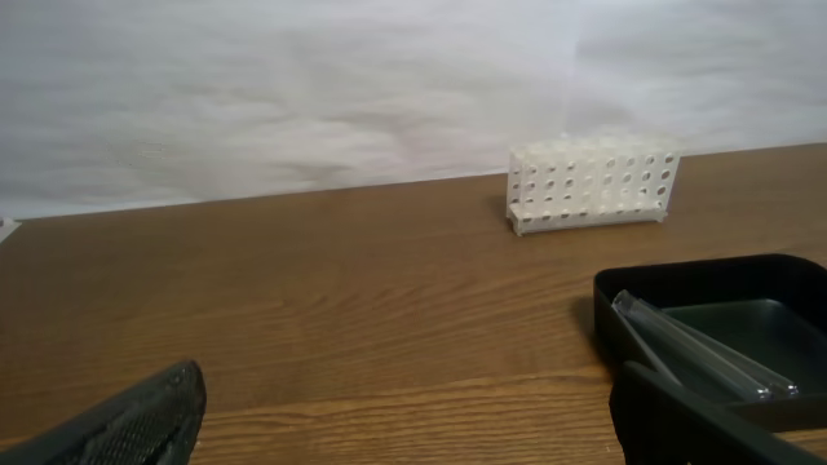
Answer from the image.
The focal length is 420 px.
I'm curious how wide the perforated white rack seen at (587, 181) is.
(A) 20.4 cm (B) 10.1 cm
B
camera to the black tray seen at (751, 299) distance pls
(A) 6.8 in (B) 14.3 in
B
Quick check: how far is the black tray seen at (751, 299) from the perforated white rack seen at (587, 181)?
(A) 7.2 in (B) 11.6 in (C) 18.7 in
A
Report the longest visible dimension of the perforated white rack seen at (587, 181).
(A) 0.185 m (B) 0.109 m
A
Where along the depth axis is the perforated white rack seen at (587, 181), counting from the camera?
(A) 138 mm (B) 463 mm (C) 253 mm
B
